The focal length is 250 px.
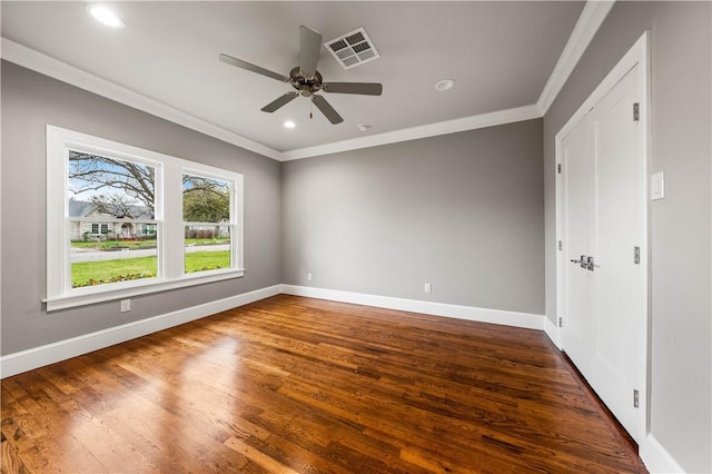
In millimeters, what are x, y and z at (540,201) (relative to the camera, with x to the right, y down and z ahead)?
(2258, -430, 3033)

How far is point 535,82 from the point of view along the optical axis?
2553 millimetres

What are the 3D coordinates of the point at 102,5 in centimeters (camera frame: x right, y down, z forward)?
(-171, -157, 167)

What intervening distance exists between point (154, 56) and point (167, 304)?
2714mm

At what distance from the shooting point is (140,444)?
4.61 ft

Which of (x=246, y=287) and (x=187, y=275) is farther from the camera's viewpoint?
(x=246, y=287)

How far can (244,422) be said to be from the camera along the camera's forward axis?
1.58 meters

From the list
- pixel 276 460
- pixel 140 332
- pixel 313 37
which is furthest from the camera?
pixel 140 332

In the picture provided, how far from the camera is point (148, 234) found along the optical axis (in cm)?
308

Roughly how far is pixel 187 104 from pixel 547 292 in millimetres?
4872

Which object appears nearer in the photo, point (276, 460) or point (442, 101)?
point (276, 460)

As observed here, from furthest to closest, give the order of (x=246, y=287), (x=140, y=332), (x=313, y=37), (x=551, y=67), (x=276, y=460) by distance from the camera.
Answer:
(x=246, y=287) > (x=140, y=332) > (x=551, y=67) > (x=313, y=37) > (x=276, y=460)

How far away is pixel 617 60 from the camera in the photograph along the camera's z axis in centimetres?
152

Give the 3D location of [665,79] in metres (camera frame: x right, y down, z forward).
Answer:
(1.44, -0.73, 1.15)

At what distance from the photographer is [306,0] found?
165 cm

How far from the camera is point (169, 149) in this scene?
10.4 feet

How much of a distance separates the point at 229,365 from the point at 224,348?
39 centimetres

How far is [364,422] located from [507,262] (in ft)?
8.76

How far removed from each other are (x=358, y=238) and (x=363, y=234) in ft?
0.37

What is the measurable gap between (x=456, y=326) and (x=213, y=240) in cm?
374

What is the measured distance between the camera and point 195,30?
6.29 ft

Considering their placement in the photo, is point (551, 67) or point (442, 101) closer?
point (551, 67)

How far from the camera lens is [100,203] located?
8.87ft
